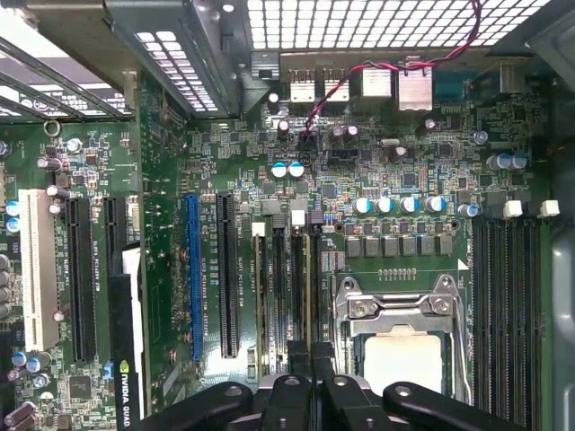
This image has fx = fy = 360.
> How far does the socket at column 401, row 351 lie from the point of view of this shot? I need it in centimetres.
20cm
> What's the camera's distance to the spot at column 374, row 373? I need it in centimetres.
20cm
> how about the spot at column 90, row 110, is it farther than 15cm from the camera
yes
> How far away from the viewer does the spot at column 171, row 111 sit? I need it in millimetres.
161mm
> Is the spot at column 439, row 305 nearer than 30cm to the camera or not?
yes
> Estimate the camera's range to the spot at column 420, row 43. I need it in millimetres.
160mm
